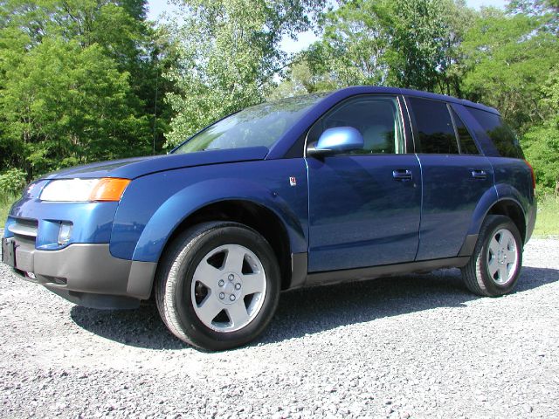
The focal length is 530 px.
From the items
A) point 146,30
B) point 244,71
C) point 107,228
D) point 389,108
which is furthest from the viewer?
point 146,30

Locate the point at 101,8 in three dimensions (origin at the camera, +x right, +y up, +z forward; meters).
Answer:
(-10.68, 12.10, 32.09)

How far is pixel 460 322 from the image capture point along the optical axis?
4.08 m

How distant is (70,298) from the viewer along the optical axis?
327 cm

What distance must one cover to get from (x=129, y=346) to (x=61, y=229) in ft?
2.87

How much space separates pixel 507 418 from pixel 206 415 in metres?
1.36

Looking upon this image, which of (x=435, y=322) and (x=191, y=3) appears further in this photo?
(x=191, y=3)

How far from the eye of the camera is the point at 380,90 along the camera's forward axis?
451 centimetres

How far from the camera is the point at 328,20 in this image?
3753 cm

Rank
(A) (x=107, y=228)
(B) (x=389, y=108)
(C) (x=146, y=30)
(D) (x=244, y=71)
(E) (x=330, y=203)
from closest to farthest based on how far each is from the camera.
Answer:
(A) (x=107, y=228), (E) (x=330, y=203), (B) (x=389, y=108), (D) (x=244, y=71), (C) (x=146, y=30)

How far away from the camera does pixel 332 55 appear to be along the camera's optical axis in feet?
109

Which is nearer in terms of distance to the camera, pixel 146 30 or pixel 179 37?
pixel 179 37

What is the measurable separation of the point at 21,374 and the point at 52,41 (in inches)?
1081

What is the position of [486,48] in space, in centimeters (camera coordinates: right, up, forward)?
(1401, 1093, 3622)

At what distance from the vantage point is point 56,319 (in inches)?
159

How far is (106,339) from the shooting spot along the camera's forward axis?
140 inches

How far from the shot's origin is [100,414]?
7.79ft

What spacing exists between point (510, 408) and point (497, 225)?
280 centimetres

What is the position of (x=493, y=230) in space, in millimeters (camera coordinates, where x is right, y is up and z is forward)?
(2001, -200, 5004)

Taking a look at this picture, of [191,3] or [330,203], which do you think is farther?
[191,3]

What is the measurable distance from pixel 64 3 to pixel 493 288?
1319 inches

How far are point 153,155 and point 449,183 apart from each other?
2495 mm

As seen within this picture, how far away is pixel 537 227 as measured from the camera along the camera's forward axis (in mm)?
13344
